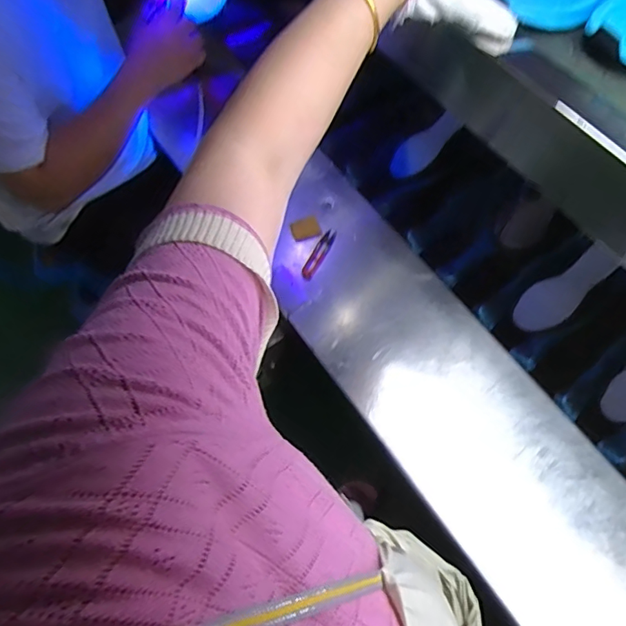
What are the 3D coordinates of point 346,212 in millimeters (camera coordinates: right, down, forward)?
(68, -189, 898)

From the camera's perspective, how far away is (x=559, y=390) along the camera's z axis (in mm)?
765

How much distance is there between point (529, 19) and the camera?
41.1 cm

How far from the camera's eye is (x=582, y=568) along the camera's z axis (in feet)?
2.016

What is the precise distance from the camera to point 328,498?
0.275 metres

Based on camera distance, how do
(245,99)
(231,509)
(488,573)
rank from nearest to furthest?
1. (231,509)
2. (245,99)
3. (488,573)

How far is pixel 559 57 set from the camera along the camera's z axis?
1.390 feet

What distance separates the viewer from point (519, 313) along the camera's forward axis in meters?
0.808

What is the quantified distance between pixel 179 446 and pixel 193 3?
0.869 metres

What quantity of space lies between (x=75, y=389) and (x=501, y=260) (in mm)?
789

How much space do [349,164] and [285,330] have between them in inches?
14.75

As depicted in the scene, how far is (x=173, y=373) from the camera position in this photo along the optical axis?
207 millimetres

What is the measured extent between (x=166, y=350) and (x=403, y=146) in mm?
863

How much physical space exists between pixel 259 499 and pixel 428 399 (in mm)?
552

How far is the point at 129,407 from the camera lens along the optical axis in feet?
0.627

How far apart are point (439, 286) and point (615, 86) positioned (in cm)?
43.9

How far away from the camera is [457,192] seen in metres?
0.896

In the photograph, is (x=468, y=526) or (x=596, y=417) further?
(x=596, y=417)

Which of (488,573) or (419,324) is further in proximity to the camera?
(419,324)

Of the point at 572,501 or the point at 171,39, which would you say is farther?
the point at 171,39

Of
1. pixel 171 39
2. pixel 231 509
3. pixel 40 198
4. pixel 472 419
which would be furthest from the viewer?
pixel 40 198

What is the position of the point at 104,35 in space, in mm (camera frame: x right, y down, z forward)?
(-421, -575, 1034)

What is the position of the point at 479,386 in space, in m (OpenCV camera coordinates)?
(0.259, 0.112, 0.727)
